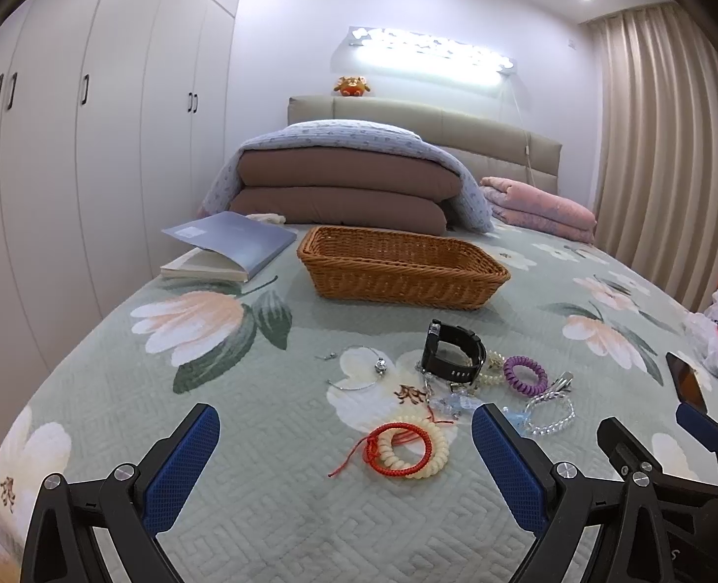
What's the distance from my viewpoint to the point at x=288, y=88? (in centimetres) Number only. 169
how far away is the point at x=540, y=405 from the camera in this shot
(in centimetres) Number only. 24
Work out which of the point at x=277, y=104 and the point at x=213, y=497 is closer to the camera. point at x=213, y=497
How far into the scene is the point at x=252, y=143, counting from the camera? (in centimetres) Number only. 71
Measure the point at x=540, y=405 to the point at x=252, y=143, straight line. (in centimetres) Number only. 82
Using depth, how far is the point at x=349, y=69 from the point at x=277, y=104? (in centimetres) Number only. 54
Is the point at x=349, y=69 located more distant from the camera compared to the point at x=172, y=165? yes
